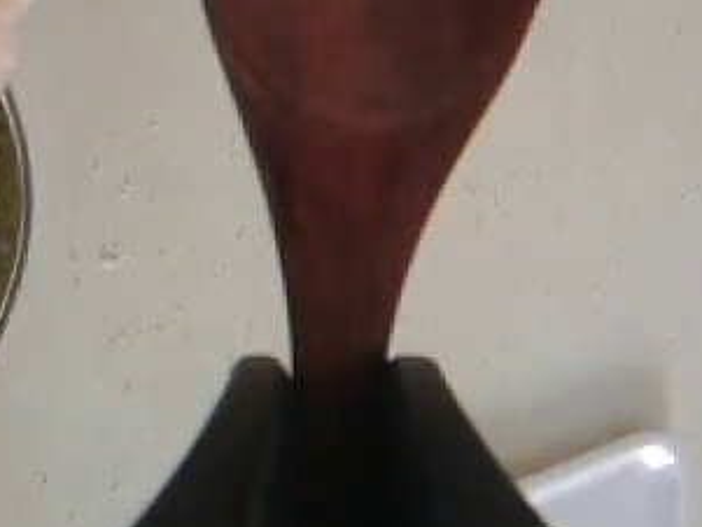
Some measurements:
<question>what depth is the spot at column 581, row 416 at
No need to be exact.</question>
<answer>About 497 millimetres.</answer>
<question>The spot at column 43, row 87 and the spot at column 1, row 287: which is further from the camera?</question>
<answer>The spot at column 43, row 87.</answer>
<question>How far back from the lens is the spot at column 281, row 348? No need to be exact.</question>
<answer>About 393 millimetres.</answer>
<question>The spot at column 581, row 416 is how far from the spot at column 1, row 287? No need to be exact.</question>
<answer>About 300 millimetres.</answer>
